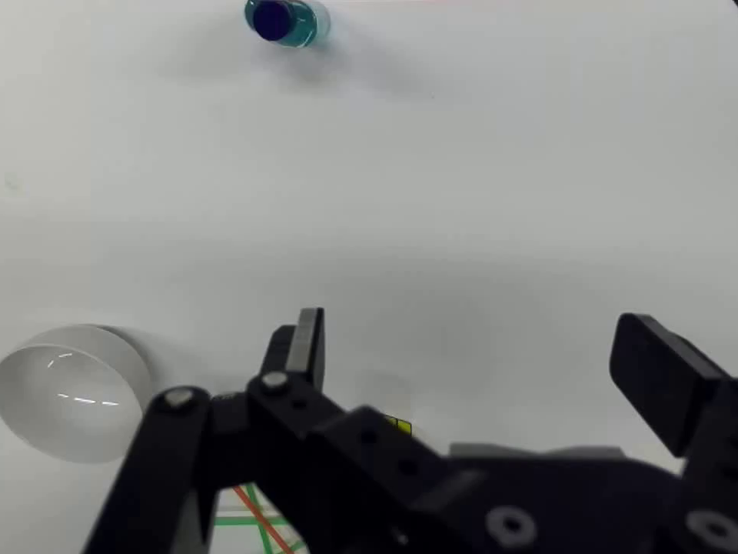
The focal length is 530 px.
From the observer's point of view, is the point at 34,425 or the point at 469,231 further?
the point at 34,425

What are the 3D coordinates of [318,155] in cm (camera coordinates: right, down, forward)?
(-4.5, -10.9, 46.9)

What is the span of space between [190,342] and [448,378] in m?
0.285

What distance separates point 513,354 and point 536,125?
0.237 metres

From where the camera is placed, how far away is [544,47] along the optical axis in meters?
0.425

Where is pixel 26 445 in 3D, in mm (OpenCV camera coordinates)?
(-433, 214, 654)

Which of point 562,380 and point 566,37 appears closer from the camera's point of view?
point 566,37

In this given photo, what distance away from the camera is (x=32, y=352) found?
531mm

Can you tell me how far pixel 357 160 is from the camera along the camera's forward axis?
0.470m

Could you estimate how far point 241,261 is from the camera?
0.522 metres

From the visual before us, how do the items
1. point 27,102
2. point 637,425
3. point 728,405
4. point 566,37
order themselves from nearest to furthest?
1. point 728,405
2. point 566,37
3. point 27,102
4. point 637,425

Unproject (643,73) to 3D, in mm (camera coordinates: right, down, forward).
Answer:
(221, -164, 431)

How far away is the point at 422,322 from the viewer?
54.7cm

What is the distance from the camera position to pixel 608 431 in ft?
1.981

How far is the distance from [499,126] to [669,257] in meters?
0.210

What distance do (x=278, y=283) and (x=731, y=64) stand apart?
0.431 m

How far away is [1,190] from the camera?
49.6 cm

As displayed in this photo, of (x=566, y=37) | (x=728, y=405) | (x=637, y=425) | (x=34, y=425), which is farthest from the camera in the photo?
(x=637, y=425)

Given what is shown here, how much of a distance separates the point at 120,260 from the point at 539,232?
1.355 ft

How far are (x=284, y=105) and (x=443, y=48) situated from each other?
13.9cm

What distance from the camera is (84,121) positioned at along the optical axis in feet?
1.519

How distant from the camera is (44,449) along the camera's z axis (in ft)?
1.811

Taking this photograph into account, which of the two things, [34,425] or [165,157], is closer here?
[165,157]
